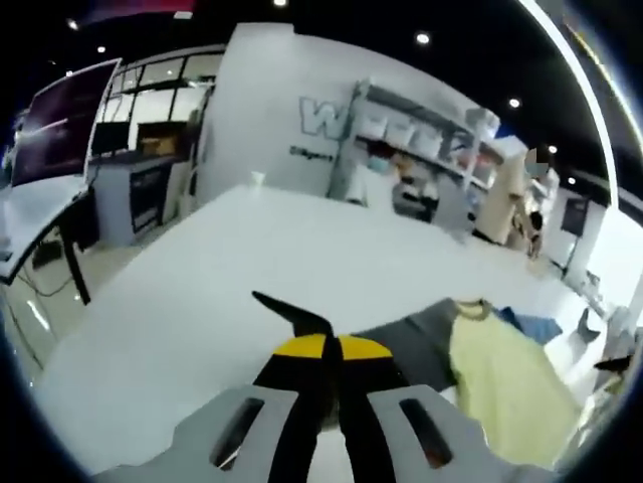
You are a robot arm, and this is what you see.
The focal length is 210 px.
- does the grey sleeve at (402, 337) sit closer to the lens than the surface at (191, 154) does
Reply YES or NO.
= YES.
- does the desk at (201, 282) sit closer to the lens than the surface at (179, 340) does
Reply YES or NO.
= NO.
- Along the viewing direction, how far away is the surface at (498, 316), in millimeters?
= 365
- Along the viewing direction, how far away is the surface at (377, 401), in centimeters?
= 5.3
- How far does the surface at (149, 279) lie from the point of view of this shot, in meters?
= 0.251
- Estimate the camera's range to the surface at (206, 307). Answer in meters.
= 0.251
